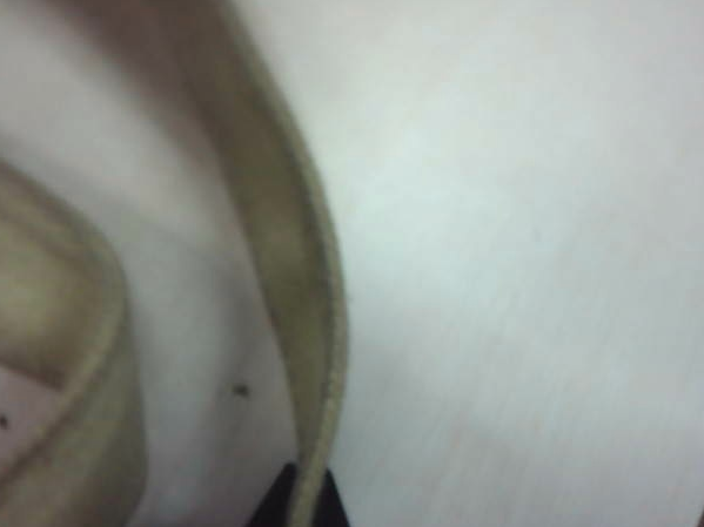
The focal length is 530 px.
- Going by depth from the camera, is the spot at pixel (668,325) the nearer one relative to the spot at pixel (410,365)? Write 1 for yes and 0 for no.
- 0
